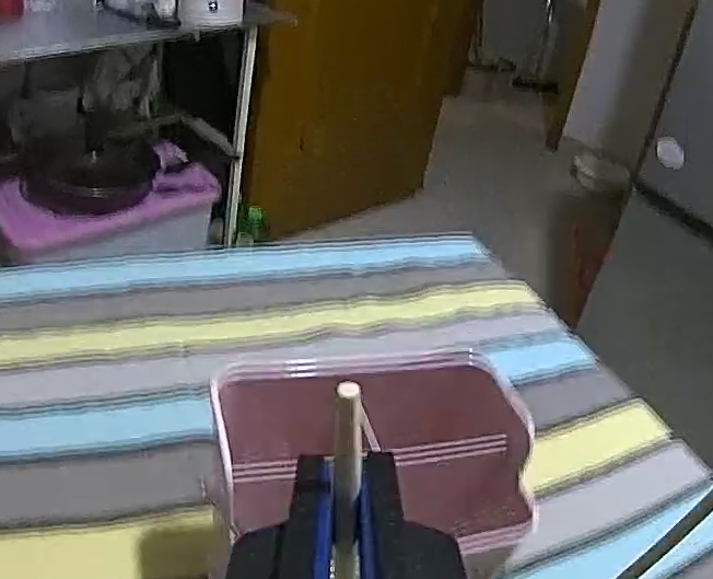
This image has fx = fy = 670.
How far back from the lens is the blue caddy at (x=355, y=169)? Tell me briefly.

I can't spot any blue caddy.

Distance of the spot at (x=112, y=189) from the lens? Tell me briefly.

About 137.3 cm from the camera.

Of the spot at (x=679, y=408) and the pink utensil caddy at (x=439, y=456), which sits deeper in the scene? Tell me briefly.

The spot at (x=679, y=408), it's more distant.

